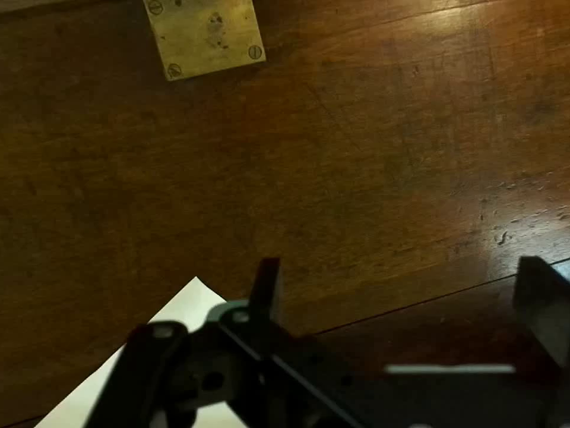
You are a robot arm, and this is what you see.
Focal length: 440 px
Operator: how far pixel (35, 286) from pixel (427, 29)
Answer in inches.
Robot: ~15.9in
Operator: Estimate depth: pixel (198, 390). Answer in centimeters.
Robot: Estimated at 11.4cm.
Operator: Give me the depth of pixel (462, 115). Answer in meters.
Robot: Around 0.385m.
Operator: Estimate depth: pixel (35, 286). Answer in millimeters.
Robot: 401mm from the camera.
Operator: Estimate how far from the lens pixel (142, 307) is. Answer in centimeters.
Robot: About 41.8cm from the camera.
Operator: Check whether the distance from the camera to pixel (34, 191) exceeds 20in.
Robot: no
